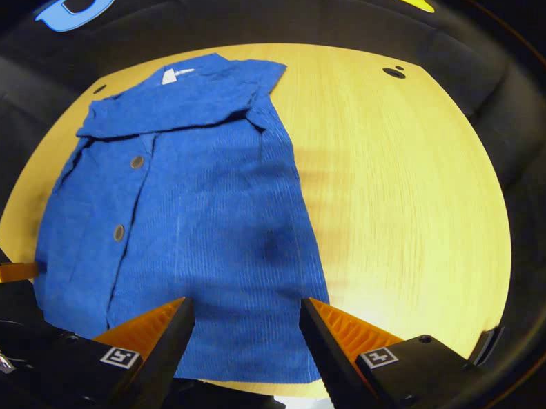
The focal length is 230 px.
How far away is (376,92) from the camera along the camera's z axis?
32.4cm

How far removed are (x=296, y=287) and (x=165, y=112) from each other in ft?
1.091

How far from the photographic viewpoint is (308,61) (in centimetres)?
39.7

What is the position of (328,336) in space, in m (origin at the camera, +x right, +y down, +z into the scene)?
(0.030, 0.073, 0.090)

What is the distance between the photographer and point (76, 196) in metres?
0.210

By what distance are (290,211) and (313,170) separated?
68mm

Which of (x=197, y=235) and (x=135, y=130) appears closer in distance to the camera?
(x=197, y=235)

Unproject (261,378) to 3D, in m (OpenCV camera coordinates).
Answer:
(-0.002, 0.154, 0.122)

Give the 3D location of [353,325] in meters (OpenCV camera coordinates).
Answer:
(0.047, 0.073, 0.099)

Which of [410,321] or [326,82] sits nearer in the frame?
[410,321]

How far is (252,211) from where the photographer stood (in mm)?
194

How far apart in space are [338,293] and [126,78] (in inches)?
31.10

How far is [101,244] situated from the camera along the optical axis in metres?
0.176

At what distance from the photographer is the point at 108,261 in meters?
0.167

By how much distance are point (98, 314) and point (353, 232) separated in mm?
261

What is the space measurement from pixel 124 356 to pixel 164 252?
13.3 cm

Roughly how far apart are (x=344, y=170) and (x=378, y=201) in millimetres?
53

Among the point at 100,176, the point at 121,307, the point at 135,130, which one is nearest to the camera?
the point at 121,307

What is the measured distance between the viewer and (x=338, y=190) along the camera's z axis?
0.217m

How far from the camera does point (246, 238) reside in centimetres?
18.2

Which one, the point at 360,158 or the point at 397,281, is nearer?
the point at 397,281

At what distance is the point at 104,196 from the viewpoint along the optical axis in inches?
8.15

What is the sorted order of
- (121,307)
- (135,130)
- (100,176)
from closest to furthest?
1. (121,307)
2. (100,176)
3. (135,130)
